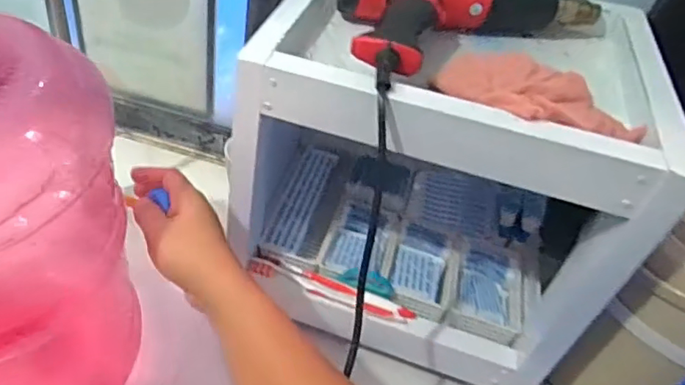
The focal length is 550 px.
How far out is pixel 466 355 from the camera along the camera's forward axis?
627 millimetres

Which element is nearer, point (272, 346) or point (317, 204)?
point (272, 346)

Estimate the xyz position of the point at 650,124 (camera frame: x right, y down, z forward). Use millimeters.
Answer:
(238, -55, 474)

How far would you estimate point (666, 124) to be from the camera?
469 millimetres

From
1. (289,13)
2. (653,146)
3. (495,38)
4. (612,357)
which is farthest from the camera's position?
(612,357)

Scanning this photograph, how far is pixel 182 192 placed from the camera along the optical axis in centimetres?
46.5

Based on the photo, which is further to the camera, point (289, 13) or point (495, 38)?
point (495, 38)

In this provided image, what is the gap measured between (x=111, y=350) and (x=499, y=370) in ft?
1.343

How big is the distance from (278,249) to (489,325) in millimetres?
248

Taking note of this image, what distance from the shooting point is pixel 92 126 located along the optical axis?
380mm

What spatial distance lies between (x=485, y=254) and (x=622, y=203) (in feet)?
0.889

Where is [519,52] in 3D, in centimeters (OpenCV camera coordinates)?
(16.9, -13.9, 56.6)

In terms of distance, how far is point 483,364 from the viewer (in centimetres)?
62.6

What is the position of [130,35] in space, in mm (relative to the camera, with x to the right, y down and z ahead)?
(-320, -237, 775)

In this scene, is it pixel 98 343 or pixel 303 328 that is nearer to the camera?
pixel 98 343

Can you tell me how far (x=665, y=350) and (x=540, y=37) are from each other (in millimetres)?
326

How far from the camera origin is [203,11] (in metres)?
0.719

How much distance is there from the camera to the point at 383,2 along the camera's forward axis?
0.551 m

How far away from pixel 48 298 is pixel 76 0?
47.2 cm

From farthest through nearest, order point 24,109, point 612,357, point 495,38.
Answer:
point 612,357 > point 495,38 > point 24,109

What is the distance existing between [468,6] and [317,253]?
1.047 ft

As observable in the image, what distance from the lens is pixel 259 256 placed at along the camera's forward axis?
645 mm

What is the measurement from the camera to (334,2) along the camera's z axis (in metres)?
0.599
